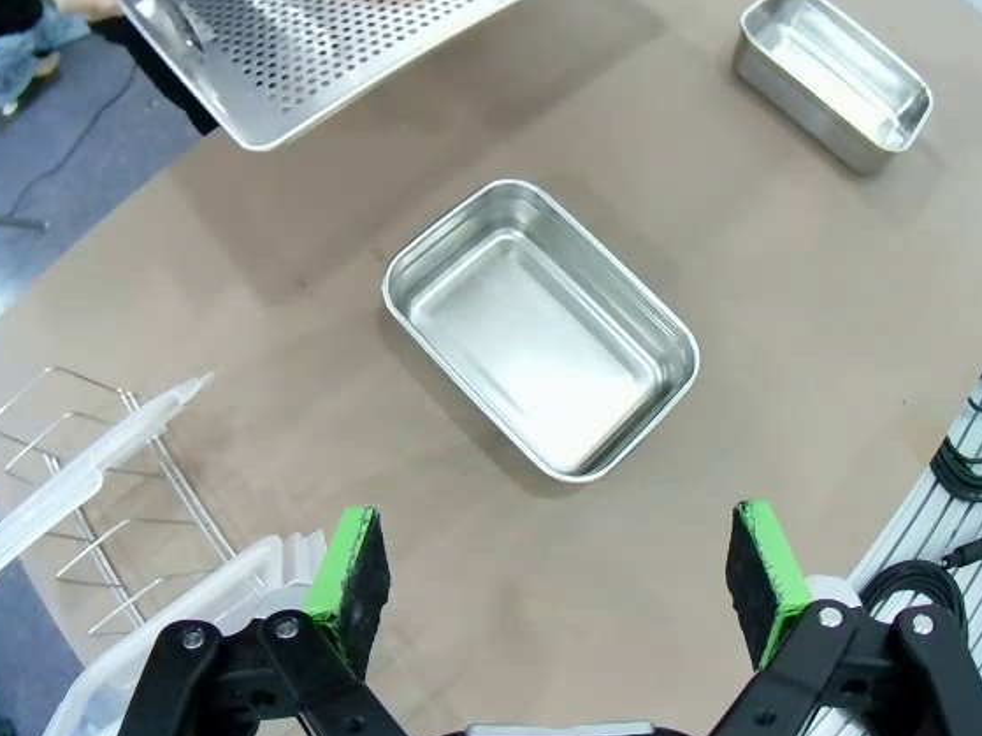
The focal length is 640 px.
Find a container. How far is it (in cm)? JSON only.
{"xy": [566, 352], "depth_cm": 43.4}
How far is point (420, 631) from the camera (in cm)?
37.0
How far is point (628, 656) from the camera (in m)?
0.376
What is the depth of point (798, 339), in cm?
45.5
